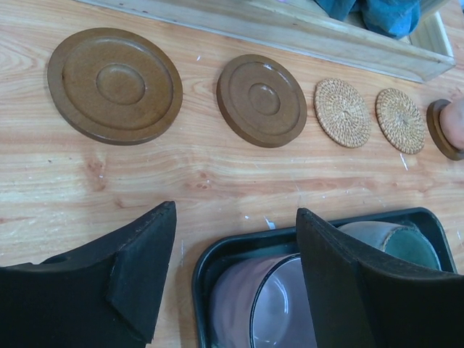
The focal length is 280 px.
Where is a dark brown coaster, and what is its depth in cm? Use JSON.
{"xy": [114, 85], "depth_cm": 24.6}
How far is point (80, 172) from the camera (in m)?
0.222
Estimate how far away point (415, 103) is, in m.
0.464
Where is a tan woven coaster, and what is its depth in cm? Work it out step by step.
Position in the image: (342, 114)
Opposite edges: (327, 79), (357, 146)
Size in the image = sqrt((357 - 327)^2 + (146 - 79)^2) = 73 px
True size ≈ 9.7 cm
Depth = focal length * true size / size in the image = 280 * 9.7 / 73 = 37.2 cm
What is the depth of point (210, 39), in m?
0.312
